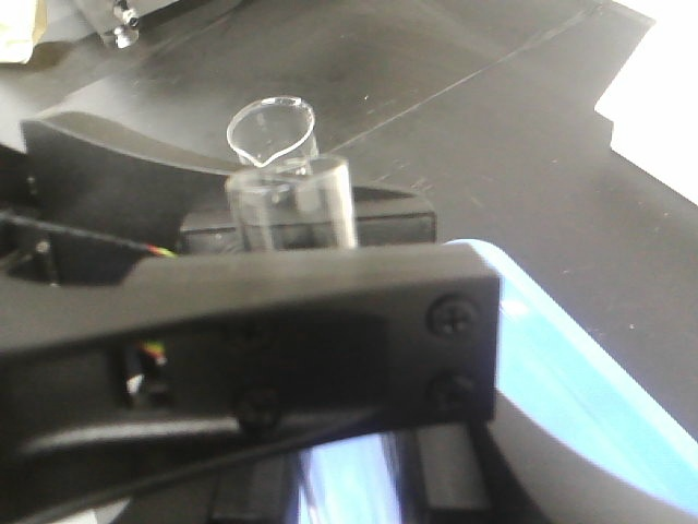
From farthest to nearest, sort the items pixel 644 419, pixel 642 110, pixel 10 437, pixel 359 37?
pixel 359 37 → pixel 642 110 → pixel 644 419 → pixel 10 437

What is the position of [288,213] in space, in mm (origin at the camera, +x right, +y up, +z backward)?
(-10, 5, -87)

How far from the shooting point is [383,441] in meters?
0.093

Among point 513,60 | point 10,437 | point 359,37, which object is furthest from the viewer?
point 359,37

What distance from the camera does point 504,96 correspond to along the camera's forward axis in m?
0.606

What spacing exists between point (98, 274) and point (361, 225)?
0.221 ft

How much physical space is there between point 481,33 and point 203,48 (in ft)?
1.218

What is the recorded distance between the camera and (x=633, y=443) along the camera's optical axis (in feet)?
1.173

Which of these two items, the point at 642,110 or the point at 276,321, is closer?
the point at 276,321

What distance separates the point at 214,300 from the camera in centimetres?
6.4

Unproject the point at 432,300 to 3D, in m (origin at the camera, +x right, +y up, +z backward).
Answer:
(0.010, -0.007, -0.065)

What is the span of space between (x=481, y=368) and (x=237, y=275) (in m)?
0.033

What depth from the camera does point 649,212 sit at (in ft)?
1.574

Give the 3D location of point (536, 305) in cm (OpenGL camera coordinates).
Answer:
(13.8, -4.3, -40.1)

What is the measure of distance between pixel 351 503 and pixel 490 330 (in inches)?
2.20

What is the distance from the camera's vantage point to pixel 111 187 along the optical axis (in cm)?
12.9

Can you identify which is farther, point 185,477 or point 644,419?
point 644,419

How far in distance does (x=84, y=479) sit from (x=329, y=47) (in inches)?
27.78

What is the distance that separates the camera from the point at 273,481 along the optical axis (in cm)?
7.8

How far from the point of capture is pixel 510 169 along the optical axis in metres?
0.536

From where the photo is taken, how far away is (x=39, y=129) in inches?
5.03

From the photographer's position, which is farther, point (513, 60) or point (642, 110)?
point (513, 60)

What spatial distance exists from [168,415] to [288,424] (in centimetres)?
1.5
